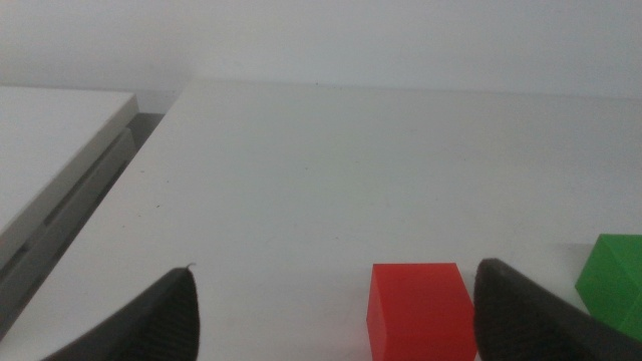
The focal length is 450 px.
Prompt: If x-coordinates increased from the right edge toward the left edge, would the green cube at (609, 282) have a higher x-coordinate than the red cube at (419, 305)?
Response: No.

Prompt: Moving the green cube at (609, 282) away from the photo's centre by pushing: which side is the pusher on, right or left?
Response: Left.

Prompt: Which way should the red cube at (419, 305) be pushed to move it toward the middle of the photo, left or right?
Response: Left.

